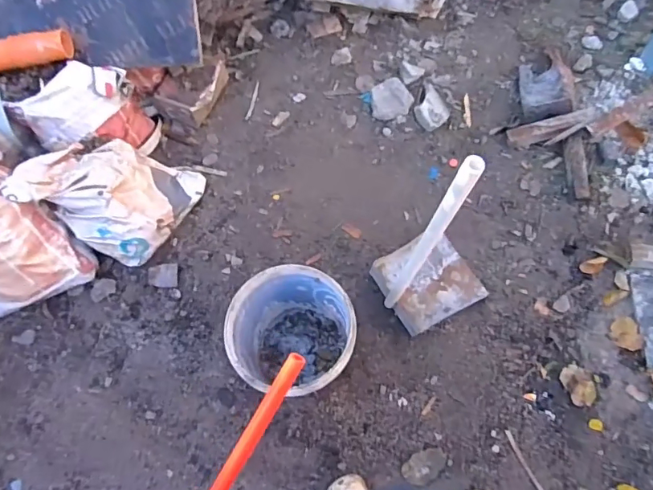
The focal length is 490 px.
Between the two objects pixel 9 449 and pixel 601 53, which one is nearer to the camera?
pixel 9 449

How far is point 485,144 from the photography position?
167.9 cm

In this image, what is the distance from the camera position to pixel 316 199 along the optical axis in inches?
63.52

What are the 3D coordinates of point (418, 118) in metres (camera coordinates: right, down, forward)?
(0.319, -0.439, 1.686)

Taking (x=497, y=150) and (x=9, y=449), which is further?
(x=497, y=150)

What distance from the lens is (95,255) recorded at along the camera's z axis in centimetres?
154.1

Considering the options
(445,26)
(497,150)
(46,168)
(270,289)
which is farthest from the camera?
(445,26)

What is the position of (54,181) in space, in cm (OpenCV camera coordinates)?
(-77.4, -18.2, 145.1)

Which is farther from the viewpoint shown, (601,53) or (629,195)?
(601,53)

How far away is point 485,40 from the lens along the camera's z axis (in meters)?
1.840

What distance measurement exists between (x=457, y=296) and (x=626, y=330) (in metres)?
0.530

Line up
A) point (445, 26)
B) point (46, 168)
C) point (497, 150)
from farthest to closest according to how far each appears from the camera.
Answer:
point (445, 26) → point (497, 150) → point (46, 168)

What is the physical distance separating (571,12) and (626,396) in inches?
57.25

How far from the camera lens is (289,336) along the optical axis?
56.36 inches

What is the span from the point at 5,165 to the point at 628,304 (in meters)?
1.924

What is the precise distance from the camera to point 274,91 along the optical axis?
1.770 m

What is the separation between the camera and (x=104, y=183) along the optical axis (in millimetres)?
1451

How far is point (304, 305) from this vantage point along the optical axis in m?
1.446

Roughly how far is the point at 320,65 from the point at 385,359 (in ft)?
3.501

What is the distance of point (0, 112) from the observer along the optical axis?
1.482m

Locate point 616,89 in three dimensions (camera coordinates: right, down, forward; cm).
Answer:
(109.0, -58.4, 178.0)

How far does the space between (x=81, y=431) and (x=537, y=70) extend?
74.88 inches

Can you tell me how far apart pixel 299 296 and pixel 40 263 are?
764 mm
